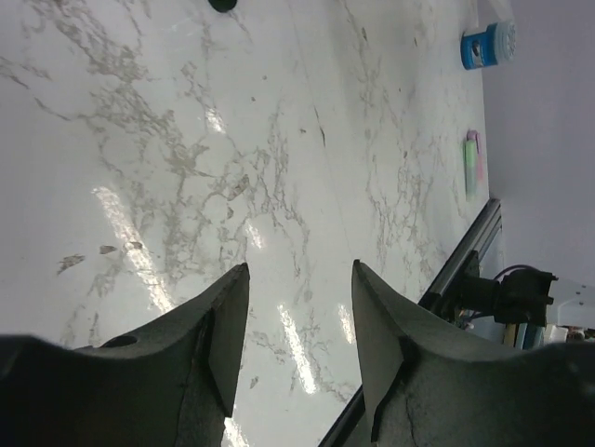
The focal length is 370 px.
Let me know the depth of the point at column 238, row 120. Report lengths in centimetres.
About 28.1 cm
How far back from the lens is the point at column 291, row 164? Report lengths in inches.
About 12.9 in
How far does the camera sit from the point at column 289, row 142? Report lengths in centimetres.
About 32.3 cm
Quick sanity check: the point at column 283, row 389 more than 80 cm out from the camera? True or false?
False
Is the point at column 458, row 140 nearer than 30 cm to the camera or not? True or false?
False
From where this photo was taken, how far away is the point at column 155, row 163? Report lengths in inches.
About 9.2 in
